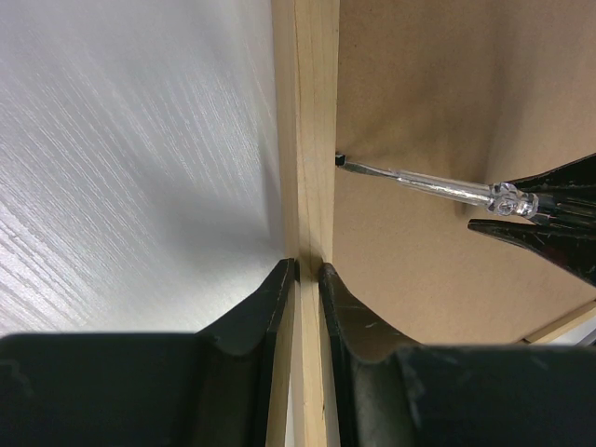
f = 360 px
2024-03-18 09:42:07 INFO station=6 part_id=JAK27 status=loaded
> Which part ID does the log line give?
JAK27
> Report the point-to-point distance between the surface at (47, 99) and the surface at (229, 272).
Roughly 3 in
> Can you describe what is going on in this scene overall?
A dark two-fingered gripper is at a long strip of light wood that runs up the middle of the view. To the left is a shiny grey-white surface, and to the right is a flat brown board. On the right, another pair of black gripper tips holds a tool with a clear handle and a thin metal shaft, with its tip close to the wood.
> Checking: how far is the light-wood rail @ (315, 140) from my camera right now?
Roughly 5 in
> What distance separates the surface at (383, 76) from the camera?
Roughly 5 in
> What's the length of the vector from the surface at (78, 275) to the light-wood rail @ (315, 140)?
Roughly 3 in
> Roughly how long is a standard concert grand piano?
A concert grand piano is about 2.7 metres, or 9 feet, long.
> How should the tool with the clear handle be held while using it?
Firmly by the handle, not the tip.
